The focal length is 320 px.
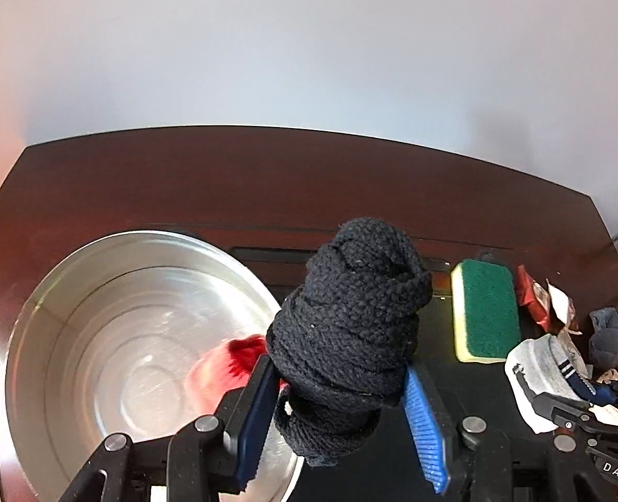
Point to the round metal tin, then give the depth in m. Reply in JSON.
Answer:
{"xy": [76, 317], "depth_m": 0.249}

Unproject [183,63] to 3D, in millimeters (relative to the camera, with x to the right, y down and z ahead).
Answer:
(-172, -253, 352)

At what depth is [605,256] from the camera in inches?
17.75

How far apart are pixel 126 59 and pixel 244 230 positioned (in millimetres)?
308

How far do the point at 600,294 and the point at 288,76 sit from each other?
0.630 meters

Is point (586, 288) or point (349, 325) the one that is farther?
point (586, 288)

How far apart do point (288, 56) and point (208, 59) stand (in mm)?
105

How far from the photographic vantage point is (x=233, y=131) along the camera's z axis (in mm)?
454

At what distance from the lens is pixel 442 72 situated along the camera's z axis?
35.5cm

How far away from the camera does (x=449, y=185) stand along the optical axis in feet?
1.503

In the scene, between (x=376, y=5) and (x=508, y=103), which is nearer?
(x=376, y=5)

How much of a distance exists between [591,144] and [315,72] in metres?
0.540

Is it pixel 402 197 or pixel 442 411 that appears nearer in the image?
pixel 442 411

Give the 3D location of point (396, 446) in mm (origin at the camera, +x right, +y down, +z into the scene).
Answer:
(81, 186, 255)

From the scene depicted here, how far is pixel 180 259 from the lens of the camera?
263 millimetres

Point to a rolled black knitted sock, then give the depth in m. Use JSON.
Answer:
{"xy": [351, 333], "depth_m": 0.095}

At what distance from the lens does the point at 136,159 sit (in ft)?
1.340

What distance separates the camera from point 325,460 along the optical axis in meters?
0.104

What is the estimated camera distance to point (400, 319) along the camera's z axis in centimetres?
9.8
